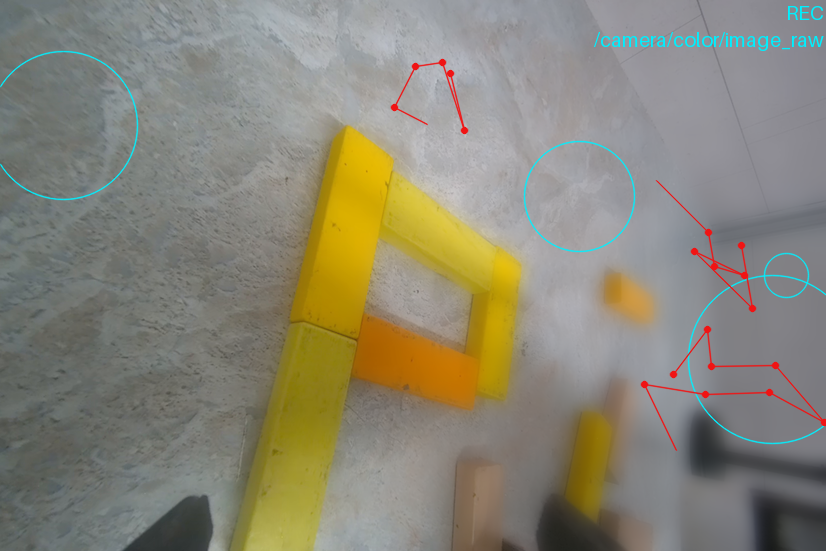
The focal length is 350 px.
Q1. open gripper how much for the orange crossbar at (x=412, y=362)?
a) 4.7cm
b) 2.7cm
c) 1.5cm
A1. b)

